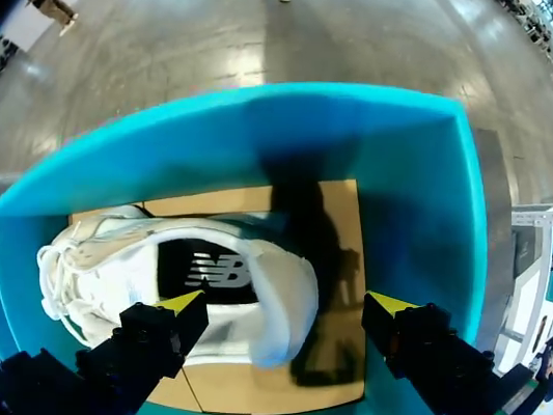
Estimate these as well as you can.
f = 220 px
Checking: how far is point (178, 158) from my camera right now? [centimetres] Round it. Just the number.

10

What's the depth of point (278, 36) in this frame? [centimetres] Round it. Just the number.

102

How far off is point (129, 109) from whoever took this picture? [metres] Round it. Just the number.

0.99

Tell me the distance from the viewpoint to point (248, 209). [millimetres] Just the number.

193

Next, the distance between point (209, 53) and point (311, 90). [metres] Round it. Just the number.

1.35

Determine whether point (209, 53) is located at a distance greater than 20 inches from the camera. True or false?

True

